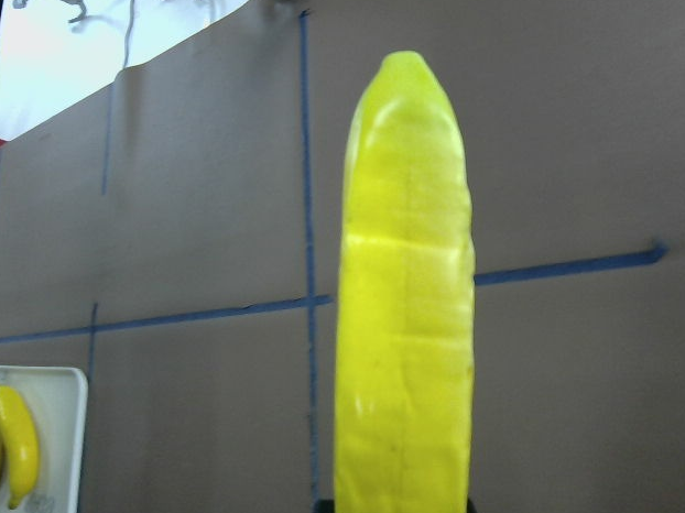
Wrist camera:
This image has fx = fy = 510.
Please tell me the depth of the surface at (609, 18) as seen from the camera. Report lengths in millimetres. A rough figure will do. 399
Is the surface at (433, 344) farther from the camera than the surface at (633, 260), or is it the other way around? surface at (633, 260)
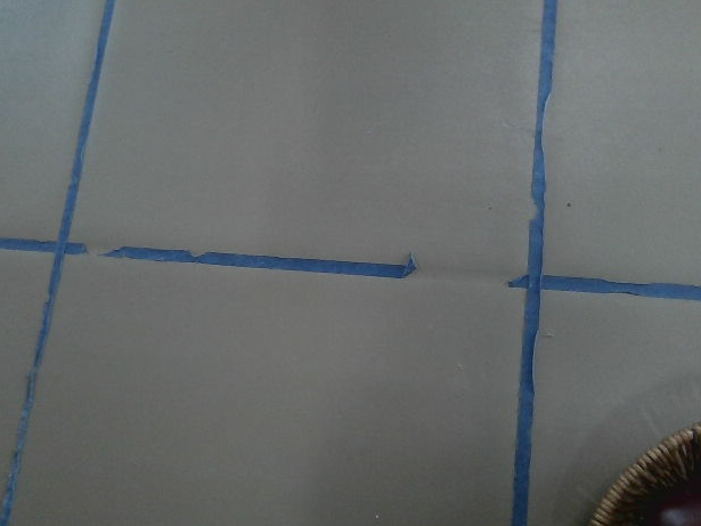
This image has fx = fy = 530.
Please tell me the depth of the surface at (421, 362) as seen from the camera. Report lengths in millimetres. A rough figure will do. 381
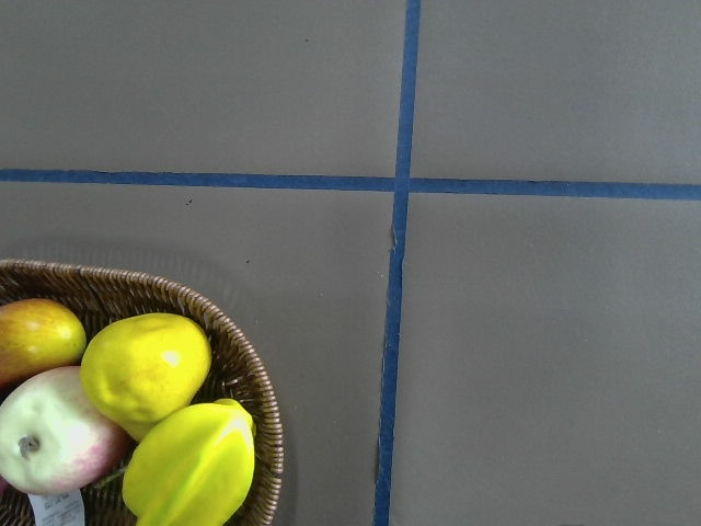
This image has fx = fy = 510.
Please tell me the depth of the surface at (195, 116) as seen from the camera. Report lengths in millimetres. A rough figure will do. 386
